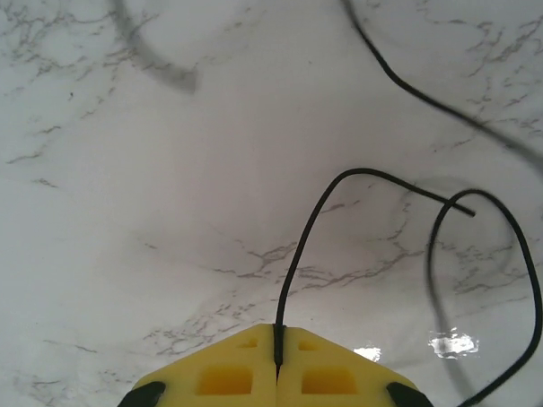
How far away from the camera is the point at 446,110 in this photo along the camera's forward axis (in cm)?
11.3

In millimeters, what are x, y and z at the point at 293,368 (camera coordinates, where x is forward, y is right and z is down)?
(68, 4, 32)

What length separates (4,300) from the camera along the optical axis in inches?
5.95

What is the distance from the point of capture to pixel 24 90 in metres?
0.141

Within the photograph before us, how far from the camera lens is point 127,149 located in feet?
0.443

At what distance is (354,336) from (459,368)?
0.120 ft

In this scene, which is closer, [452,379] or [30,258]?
[452,379]

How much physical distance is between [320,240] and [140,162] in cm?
7.3

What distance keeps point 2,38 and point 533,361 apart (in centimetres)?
22.7

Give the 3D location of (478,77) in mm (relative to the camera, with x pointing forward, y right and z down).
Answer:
(111, 65, -40)

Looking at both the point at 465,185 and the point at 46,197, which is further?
the point at 46,197

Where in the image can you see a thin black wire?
(300, 251)

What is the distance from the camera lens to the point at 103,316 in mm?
143

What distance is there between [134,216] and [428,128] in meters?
0.110

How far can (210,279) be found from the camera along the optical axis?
0.133 m

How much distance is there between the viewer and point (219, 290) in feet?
0.435

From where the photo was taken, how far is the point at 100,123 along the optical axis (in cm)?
13.6
